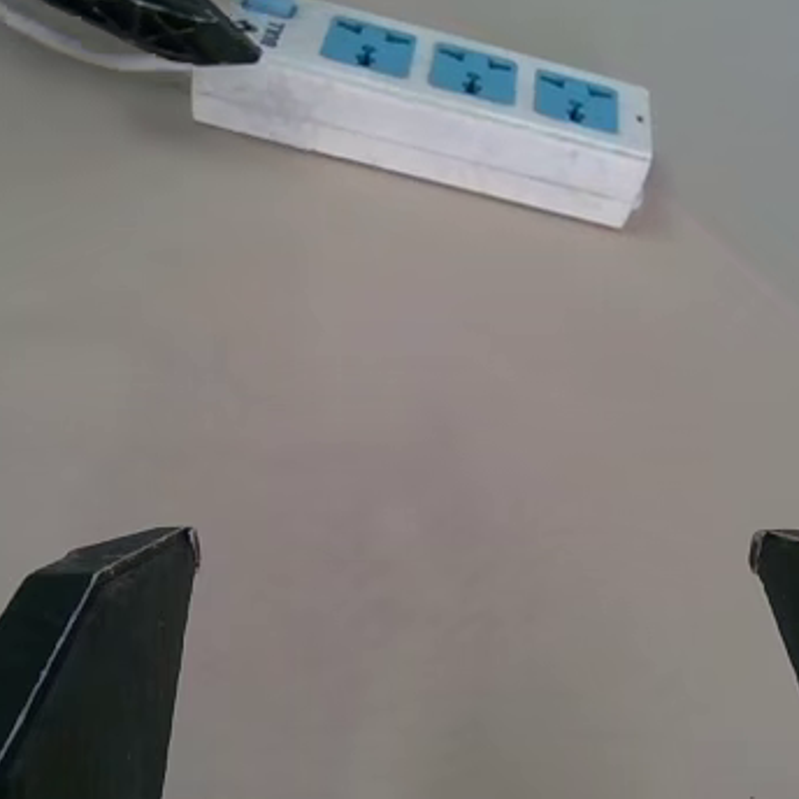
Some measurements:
Quick question, how long is the power strip seen at (x=351, y=84)?
A) 156 cm
B) 33 cm
C) 15 cm
D) 72 cm

C) 15 cm

Camera-to-power strip seen at (x=351, y=84) range?
A) 34 cm
B) 103 cm
C) 179 cm
D) 59 cm

A) 34 cm

